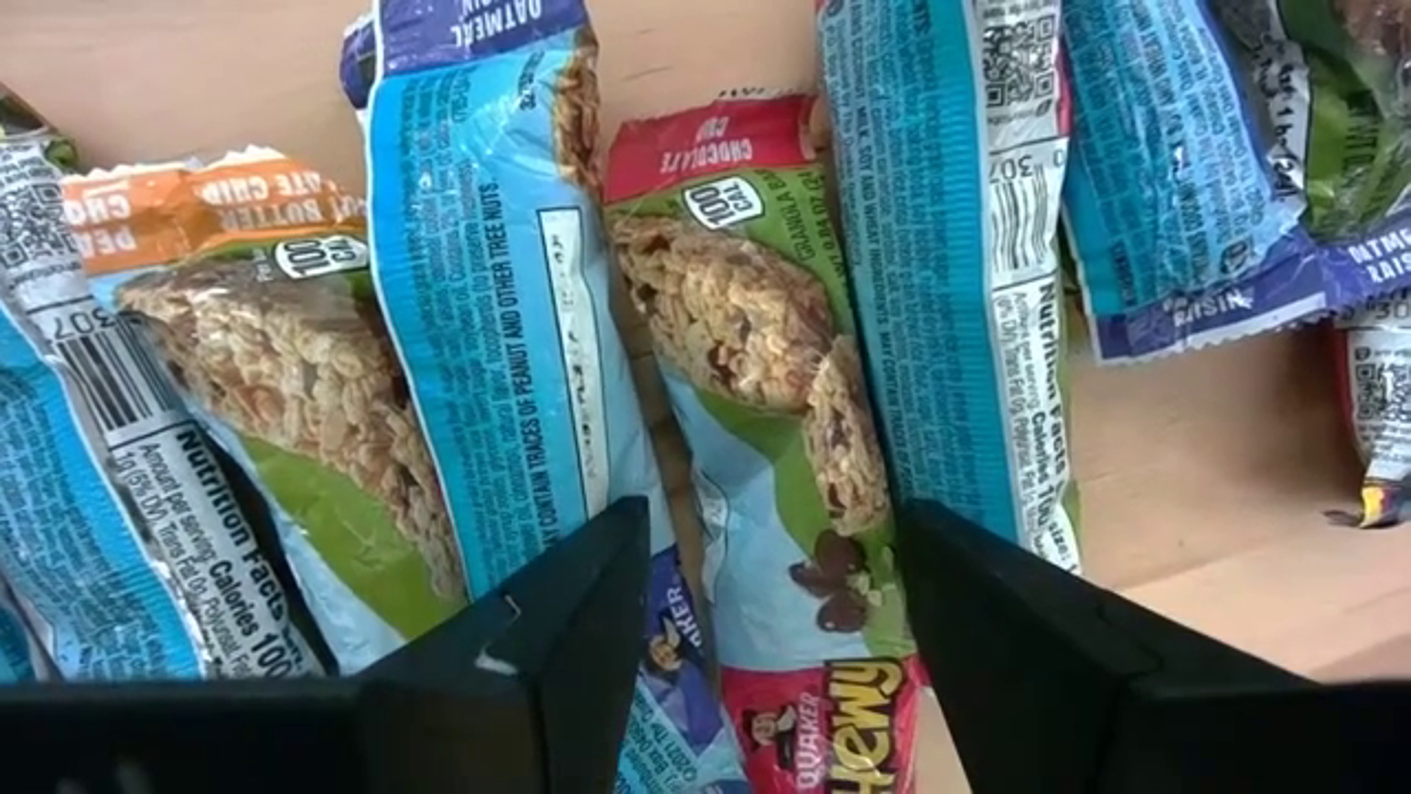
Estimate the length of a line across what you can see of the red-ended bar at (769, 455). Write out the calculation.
True size ≈ 2.7 cm
Edges: (695, 469), (877, 435)
Apparent size = sqrt((877 - 695)^2 + (469 - 435)^2) = 185 px
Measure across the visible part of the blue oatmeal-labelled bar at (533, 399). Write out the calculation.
True size ≈ 2.7 cm
Edges: (423, 422), (631, 380)
Apparent size = sqrt((631 - 423)^2 + (422 - 380)^2) = 212 px
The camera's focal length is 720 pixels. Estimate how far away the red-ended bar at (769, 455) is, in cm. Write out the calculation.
Distance from the camera = focal length * true size / apparent size = 720 * 2.7 / 185 = 10.5 cm
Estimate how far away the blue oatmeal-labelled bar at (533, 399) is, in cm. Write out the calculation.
Distance from the camera = focal length * true size / apparent size = 720 * 2.7 / 212 = 9.2 cm
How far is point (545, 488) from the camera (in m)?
0.094
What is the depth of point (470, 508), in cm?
9.4
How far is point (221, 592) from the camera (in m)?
0.096
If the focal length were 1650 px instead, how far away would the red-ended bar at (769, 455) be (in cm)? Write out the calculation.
Distance from the camera = focal length * true size / apparent size = 1650 * 2.7 / 185 = 24.1 cm
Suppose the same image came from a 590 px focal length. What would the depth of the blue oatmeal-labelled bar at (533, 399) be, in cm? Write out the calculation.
Distance from the camera = focal length * true size / apparent size = 590 * 2.7 / 212 = 7.5 cm
